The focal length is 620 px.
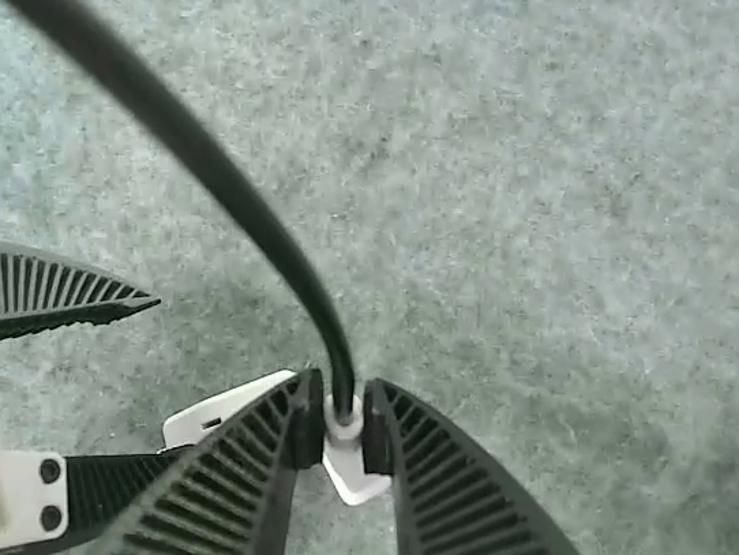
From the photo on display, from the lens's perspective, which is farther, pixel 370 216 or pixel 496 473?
pixel 370 216

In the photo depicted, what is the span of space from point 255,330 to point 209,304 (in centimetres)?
2.2

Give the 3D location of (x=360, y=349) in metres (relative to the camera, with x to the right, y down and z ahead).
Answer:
(-0.003, 0.027, 0.230)

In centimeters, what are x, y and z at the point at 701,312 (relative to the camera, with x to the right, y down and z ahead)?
(11.8, 1.3, 22.2)

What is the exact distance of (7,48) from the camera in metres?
0.308

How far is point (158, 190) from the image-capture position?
10.40 inches

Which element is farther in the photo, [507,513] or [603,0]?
[603,0]

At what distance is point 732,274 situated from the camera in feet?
0.739

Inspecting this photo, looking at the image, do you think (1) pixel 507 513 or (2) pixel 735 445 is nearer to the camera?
(1) pixel 507 513

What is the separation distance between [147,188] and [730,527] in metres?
0.250

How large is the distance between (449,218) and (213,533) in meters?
0.177

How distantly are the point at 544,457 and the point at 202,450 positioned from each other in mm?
145

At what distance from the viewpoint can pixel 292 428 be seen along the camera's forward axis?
0.113 meters

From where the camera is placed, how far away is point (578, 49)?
262 mm

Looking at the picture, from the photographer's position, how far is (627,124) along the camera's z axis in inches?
9.77

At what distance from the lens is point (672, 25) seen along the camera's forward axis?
261mm

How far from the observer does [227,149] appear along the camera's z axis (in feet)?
0.881

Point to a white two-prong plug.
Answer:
(352, 482)
